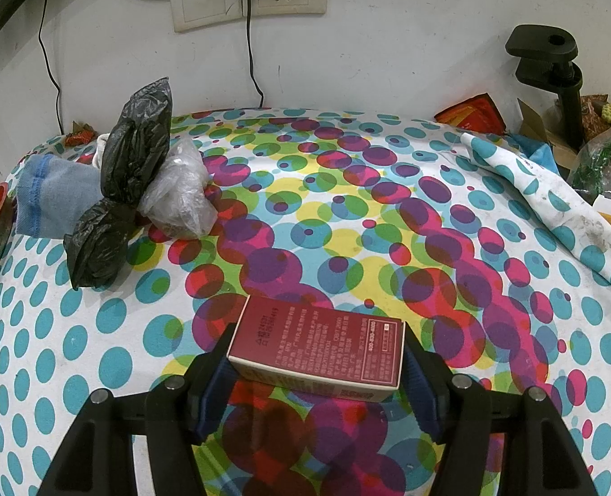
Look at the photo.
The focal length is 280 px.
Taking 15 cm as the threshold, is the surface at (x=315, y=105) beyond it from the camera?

yes

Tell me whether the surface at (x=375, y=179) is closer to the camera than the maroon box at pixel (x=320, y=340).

no

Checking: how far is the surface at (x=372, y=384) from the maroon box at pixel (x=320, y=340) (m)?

They're about 0.024 m apart.

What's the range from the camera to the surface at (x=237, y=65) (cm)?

Approximately 25.9 cm.

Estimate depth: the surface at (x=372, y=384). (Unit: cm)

Estimated at 8.4 cm.

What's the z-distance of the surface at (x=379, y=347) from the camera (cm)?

Maybe 9.2 cm.

